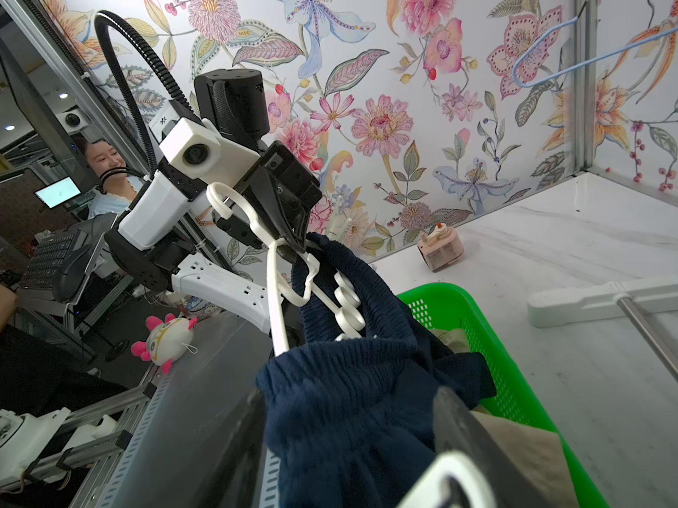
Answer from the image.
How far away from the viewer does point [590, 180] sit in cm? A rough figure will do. ~64 centimeters
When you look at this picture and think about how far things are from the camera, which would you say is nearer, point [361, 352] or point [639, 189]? point [361, 352]
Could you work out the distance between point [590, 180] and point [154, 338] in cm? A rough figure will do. ~118 centimeters
